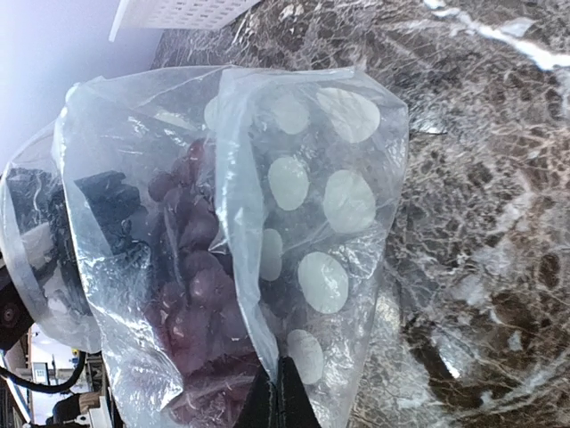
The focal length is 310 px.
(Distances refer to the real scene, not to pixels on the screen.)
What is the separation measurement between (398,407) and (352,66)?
6.10 inches

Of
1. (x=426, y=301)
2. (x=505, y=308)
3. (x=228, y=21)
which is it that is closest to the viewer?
(x=505, y=308)

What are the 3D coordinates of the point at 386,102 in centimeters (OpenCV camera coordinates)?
(4.2, -4.3, 10.8)

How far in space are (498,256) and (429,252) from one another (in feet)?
0.085

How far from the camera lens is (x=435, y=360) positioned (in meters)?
0.092

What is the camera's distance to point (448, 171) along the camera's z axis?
0.097 m

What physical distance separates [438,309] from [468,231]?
0.030 meters

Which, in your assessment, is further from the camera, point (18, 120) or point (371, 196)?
point (18, 120)

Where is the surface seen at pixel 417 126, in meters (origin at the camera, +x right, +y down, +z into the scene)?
(0.055, -0.034, 0.107)

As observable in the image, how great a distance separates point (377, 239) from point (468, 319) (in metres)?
0.046

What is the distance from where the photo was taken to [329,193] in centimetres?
11.2

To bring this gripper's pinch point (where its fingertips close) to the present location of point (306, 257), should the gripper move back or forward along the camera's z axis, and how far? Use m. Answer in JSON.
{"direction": "forward", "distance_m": 0.021}

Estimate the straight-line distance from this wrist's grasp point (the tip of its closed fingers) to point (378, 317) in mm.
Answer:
47

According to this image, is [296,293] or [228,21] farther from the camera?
[228,21]

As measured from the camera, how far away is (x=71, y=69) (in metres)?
0.492

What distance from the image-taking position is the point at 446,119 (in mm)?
97

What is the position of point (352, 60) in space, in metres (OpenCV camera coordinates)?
(0.037, -0.076, 0.135)

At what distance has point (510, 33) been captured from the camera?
0.241 ft

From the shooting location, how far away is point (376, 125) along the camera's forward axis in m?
0.108

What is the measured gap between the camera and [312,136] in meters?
0.112

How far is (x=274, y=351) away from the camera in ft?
0.295

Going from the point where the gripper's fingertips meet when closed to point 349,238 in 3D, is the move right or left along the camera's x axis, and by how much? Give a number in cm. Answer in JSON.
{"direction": "right", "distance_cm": 2.7}

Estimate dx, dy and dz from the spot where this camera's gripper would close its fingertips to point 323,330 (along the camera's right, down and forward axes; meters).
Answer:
(0.018, -0.008, 0.017)

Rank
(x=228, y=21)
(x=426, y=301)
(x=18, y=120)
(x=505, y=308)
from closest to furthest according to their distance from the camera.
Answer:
(x=505, y=308) < (x=426, y=301) < (x=228, y=21) < (x=18, y=120)

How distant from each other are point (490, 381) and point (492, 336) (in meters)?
0.016

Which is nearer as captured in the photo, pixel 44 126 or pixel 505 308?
pixel 505 308

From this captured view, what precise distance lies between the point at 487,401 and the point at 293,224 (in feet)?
0.324
